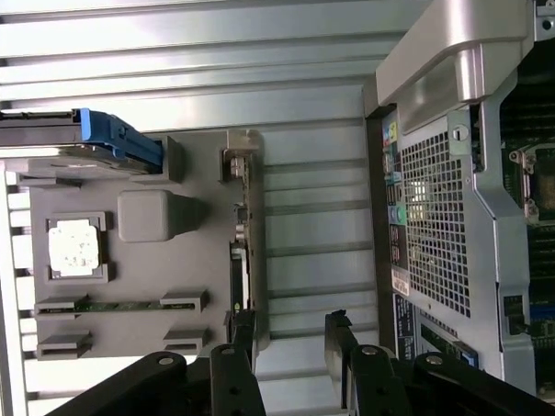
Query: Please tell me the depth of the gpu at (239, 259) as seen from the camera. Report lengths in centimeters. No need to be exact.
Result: Roughly 26 centimeters
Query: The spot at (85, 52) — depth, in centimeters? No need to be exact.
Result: Roughly 34 centimeters
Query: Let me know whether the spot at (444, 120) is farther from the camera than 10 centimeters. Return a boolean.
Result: True
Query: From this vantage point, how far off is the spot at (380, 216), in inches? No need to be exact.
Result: Roughly 13 inches
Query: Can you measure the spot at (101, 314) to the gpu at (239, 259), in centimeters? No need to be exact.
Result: Roughly 15 centimeters
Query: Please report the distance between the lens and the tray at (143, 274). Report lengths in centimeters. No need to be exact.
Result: Roughly 34 centimeters
